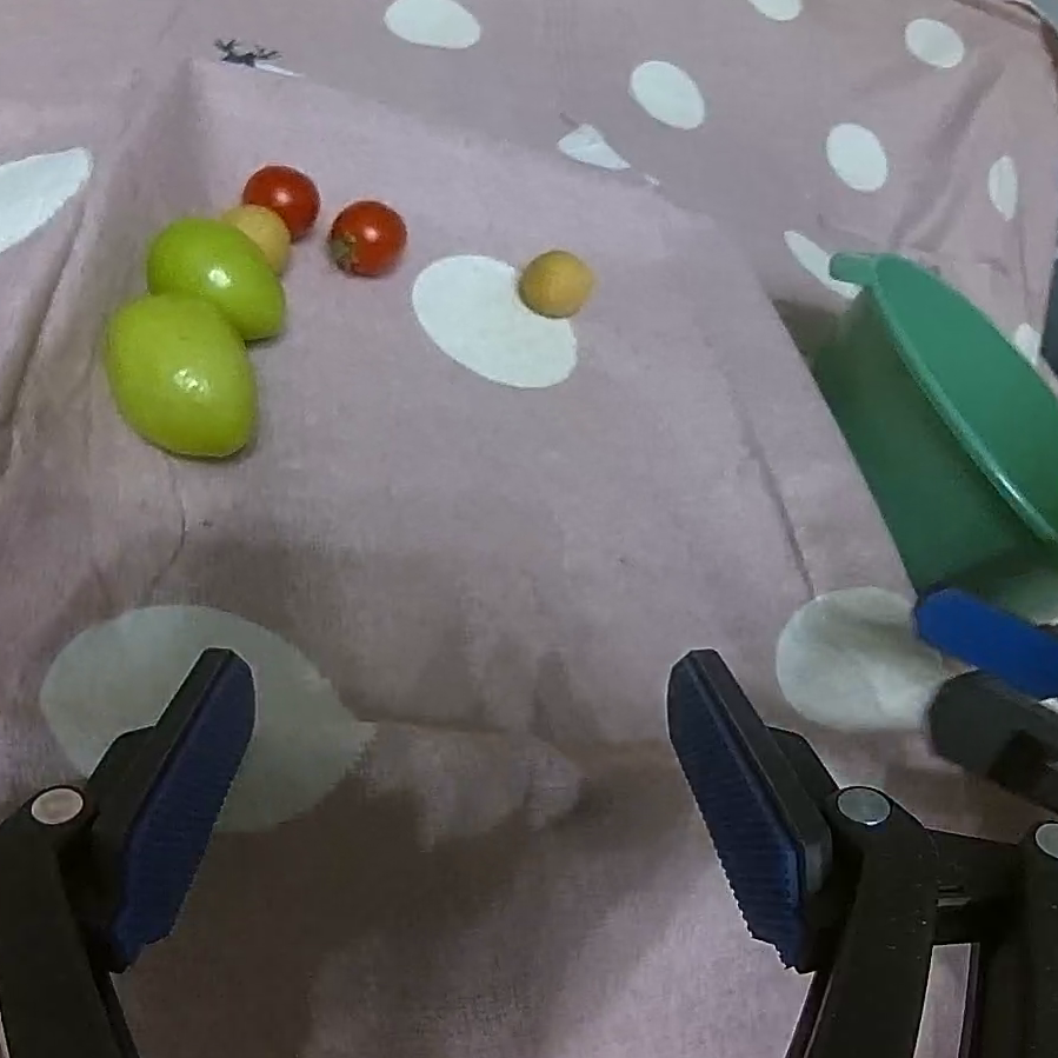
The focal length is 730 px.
Could a parallel gripper set to 5cm close around the dark red tomato at (370, 237)? (yes/no) yes
The green bowl or the yellow-green fruit at (180, 374): which one is farther away from the camera? green bowl
How far is the dark red tomato at (370, 237) from where the picture was taken, in cm? 24.7
